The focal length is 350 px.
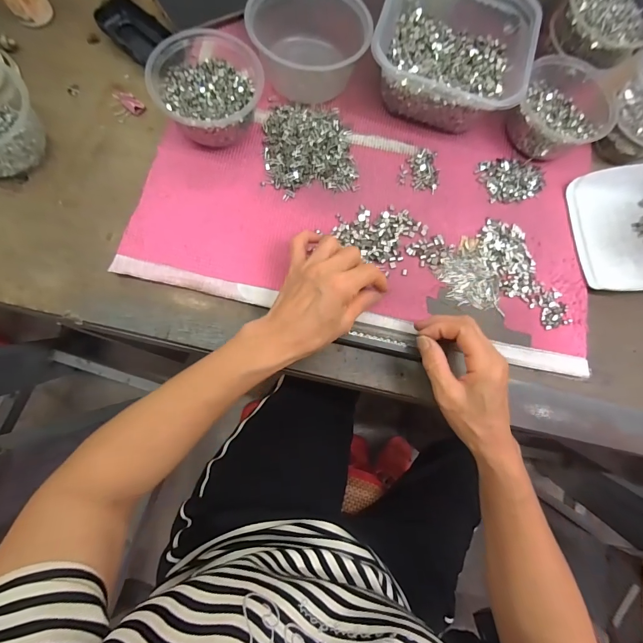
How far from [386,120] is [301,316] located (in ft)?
0.990

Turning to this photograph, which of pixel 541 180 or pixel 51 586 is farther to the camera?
pixel 541 180

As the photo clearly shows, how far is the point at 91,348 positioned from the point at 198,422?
88.6 cm

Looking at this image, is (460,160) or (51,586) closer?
(51,586)

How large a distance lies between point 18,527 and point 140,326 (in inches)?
7.28

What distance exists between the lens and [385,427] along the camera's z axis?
1074 millimetres

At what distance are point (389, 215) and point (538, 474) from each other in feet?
3.351

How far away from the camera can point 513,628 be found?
30.9cm

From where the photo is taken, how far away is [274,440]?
55.3cm

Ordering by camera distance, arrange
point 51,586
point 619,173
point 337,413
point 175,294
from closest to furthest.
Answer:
point 51,586 < point 175,294 < point 619,173 < point 337,413

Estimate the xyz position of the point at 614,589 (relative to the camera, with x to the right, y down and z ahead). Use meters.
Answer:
(0.370, 0.337, 0.439)

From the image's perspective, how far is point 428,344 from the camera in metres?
0.331

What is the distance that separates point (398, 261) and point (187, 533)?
436 mm

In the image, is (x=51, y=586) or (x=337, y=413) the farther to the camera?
(x=337, y=413)

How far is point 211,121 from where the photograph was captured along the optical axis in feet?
1.207

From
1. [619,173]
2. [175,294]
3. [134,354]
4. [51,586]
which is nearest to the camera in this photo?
[51,586]

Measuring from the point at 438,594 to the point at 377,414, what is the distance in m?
0.582

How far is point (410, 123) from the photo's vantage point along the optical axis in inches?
17.28

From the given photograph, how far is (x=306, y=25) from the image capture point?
42.5 centimetres

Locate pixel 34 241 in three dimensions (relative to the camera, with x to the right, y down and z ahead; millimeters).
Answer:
(-307, -86, 373)

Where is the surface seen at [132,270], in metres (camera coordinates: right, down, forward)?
(-0.197, -0.054, 0.364)

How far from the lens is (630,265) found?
0.419 metres

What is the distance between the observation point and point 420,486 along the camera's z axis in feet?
1.869
